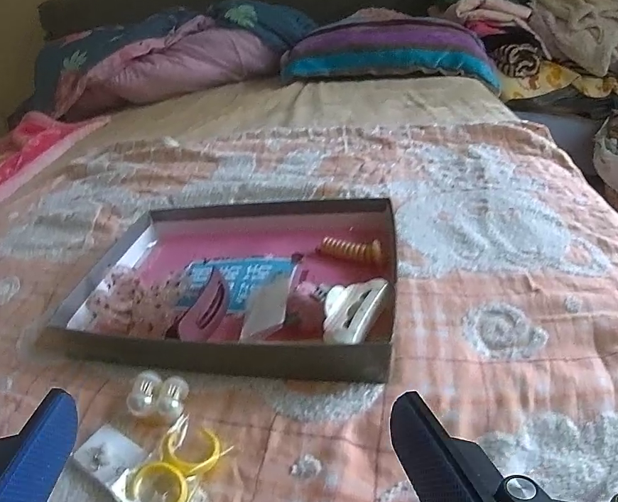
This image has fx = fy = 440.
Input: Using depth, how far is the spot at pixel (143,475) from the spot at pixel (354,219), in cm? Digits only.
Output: 34.4
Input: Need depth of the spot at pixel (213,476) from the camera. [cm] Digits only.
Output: 25.7
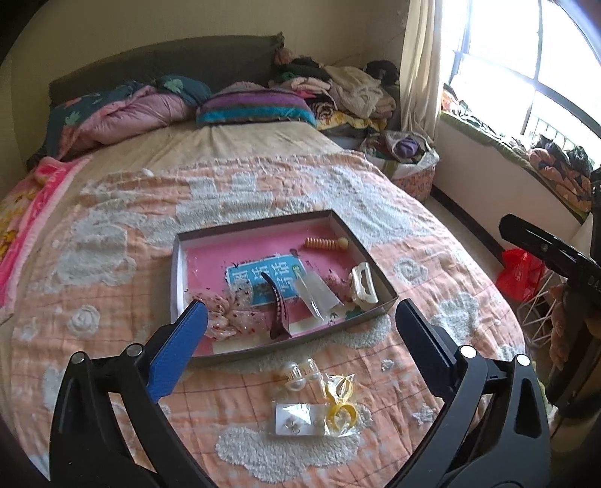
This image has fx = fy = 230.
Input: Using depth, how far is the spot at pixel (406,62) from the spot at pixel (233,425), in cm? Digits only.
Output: 210.4
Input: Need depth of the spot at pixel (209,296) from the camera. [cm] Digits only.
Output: 28.5
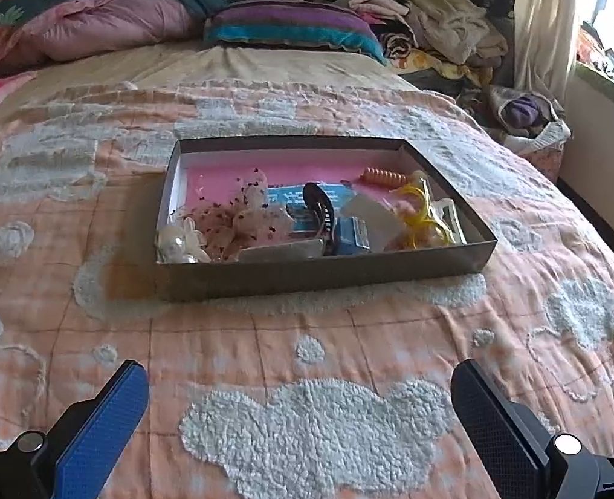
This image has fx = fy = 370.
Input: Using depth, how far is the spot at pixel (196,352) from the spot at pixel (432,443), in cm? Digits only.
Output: 17.4
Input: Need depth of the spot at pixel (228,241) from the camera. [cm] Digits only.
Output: 30.6
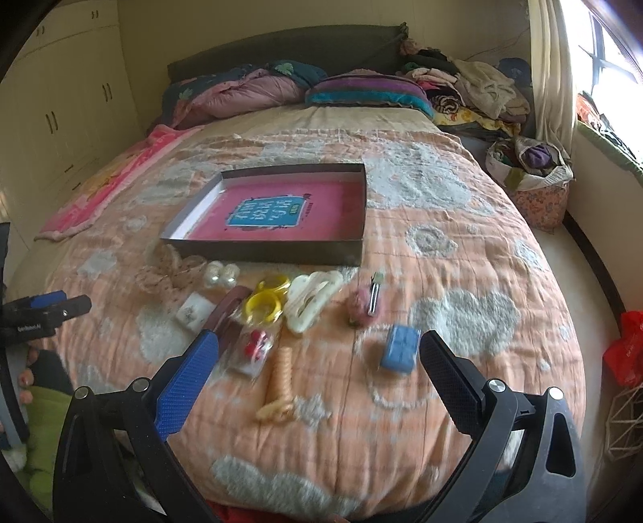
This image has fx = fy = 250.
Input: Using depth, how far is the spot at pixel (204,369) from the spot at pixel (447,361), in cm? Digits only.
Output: 10.6
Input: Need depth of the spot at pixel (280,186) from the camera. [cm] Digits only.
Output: 45.9
